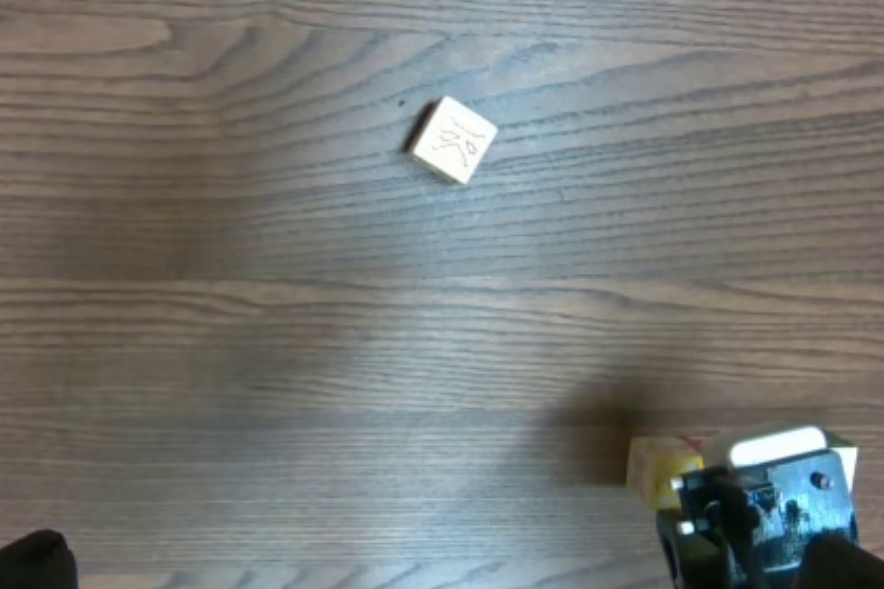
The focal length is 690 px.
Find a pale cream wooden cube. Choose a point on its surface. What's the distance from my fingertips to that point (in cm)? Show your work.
Where the fingertips would meet: pixel (417, 571), depth ≈ 9.5 cm
Pale cream wooden cube: pixel (456, 134), depth ≈ 31.5 cm
Ahead = object depth − fingertip depth = 31.5 − 9.5 = 22.0 cm
Right of the fingertips ≈ 1.6 cm
Down from the fingertips ≈ -12.3 cm
Distance = √(ahead² + right² + down²) = √(22.0² + 1.6² + (-12.3)²) = 25.3 cm
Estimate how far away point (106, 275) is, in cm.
33.8
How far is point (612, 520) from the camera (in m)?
0.40
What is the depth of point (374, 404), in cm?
36.8
